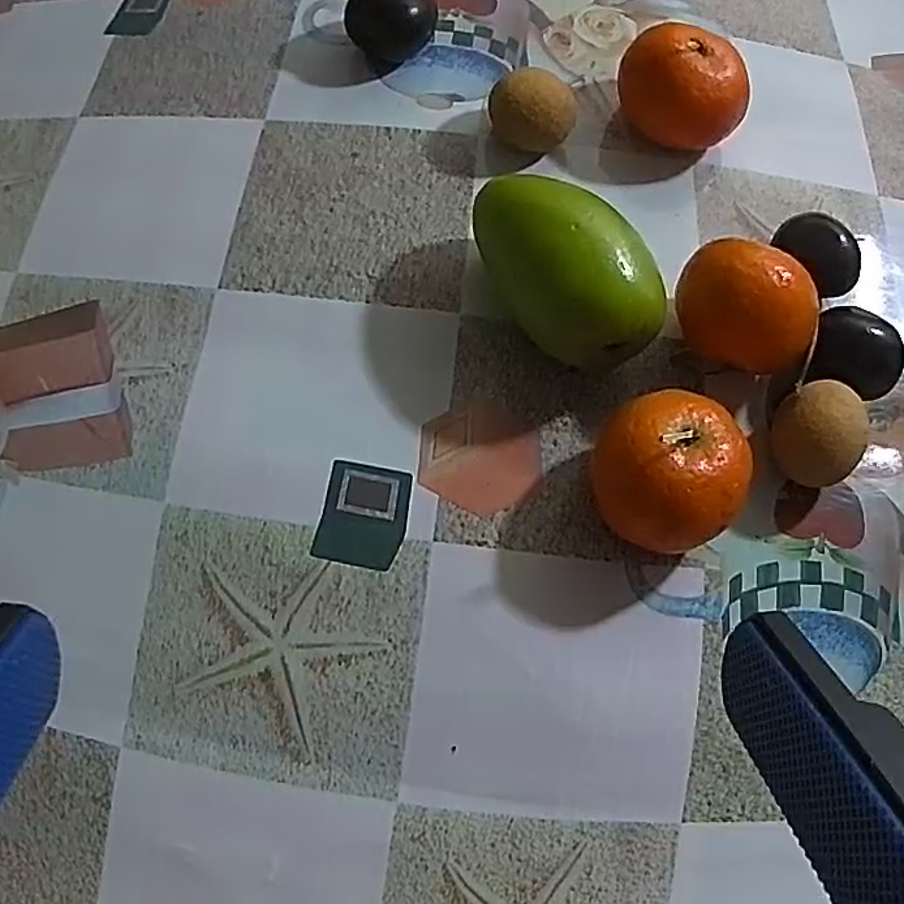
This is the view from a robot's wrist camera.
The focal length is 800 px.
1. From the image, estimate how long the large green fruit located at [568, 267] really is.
About 53 millimeters.
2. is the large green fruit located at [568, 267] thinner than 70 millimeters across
Yes.
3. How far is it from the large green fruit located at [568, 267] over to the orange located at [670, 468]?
About 51 millimeters.
